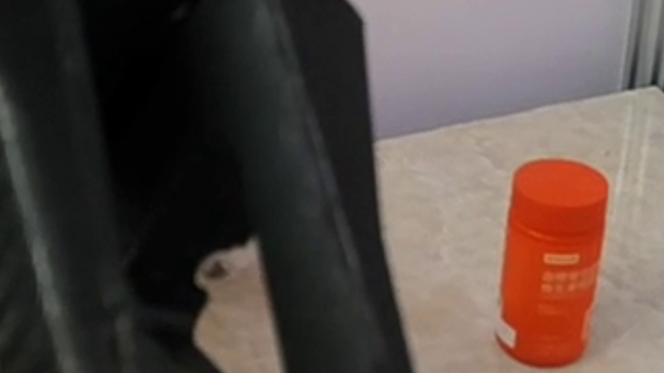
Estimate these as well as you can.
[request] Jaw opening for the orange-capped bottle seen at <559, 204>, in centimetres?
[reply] Somewhere near 5.2 centimetres.
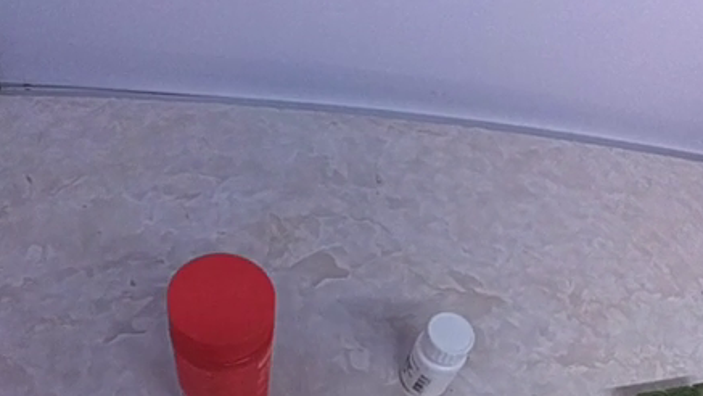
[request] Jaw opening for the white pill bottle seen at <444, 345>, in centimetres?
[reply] Somewhere near 3.0 centimetres.
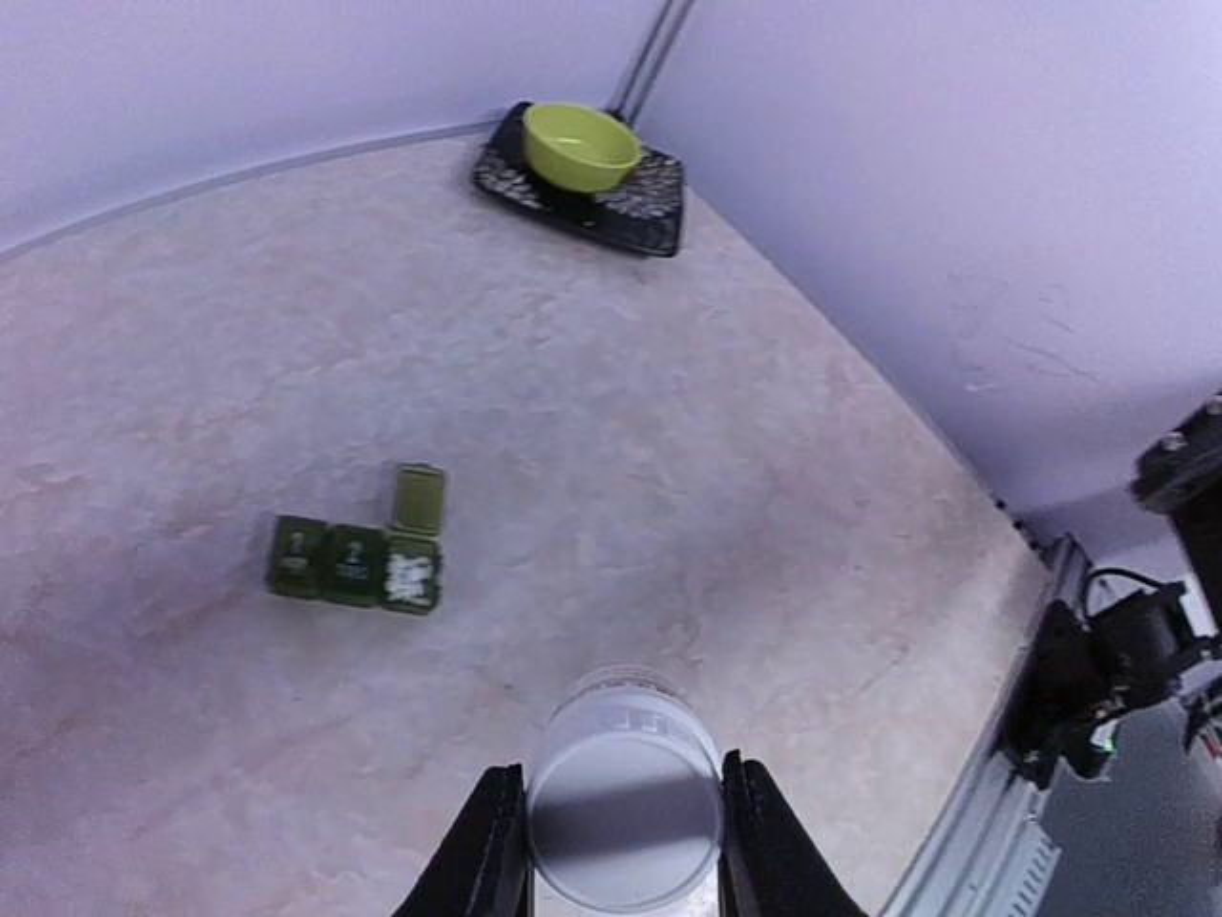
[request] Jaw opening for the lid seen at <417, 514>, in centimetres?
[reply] Somewhere near 2.6 centimetres.
